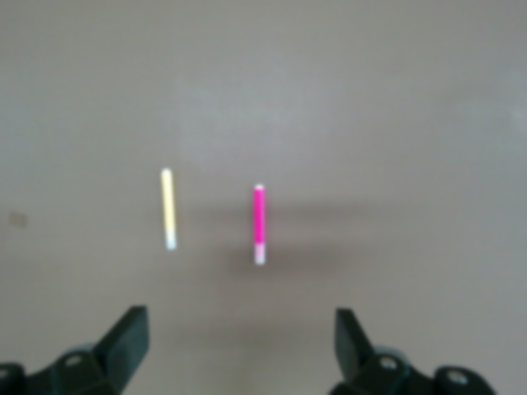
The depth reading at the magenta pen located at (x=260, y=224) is twenty-one inches.
